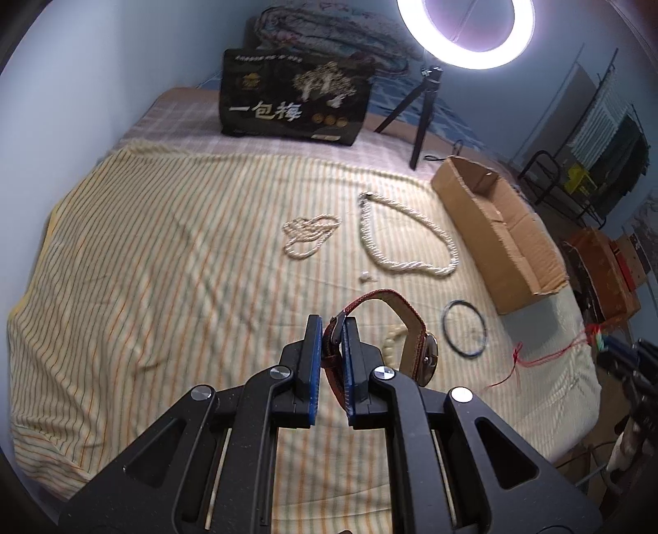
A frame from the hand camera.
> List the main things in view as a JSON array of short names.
["robot gripper", "watch", "white rope loop", "bundle of cream cord", "dark ring-shaped band", "beaded bracelet", "cardboard box", "black package", "ring light", "tripod", "striped cloth", "folded blanket", "red string"]
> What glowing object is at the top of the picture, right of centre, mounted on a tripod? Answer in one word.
Light
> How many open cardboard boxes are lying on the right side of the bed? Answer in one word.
One
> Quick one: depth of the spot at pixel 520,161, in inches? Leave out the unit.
67.5
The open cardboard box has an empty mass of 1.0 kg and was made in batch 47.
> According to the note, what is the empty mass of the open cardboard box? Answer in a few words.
1.0 kg
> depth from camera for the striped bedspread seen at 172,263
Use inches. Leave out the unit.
8.3
